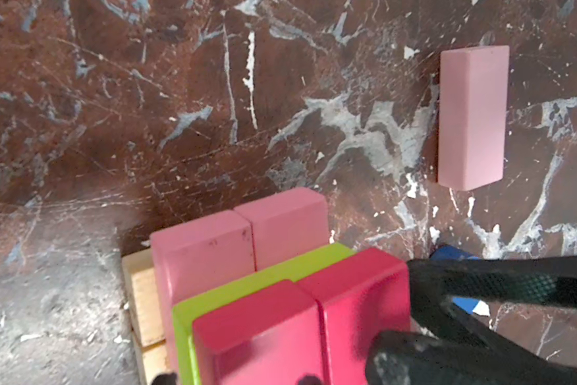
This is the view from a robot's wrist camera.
The pink bar at column 477, row 67 is placed, relative to the red cube at column 358, row 290, to the right in this shot.
The depth of the pink bar at column 477, row 67 relative to the red cube at column 358, row 290, from the camera's perspective: farther.
Moving the lime-green bar at column 296, row 268 over to the pink bar at column 477, row 67 requires a horizontal shift in the frame to the right.
Vertical direction in the photo, the red cube at column 358, row 290 to the pink bar at column 477, row 67: up.
The way the lime-green bar at column 296, row 268 must go, vertically in the frame, to land at the pink bar at column 477, row 67 is up.
